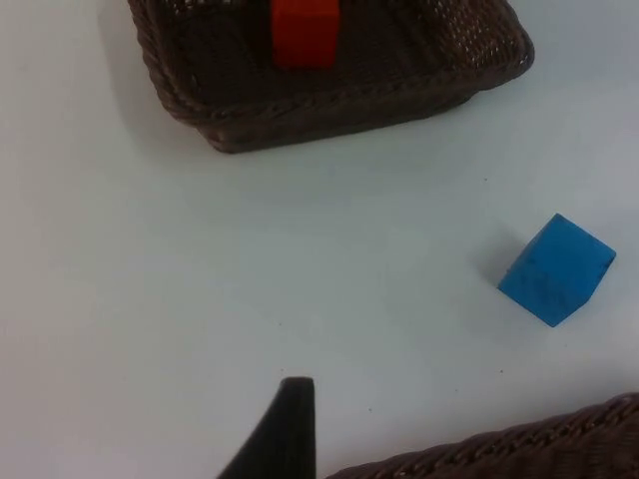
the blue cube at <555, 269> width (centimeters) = 5.3
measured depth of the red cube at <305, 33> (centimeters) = 47.8
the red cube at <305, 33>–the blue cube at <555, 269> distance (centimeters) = 25.7
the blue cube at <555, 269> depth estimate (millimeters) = 412
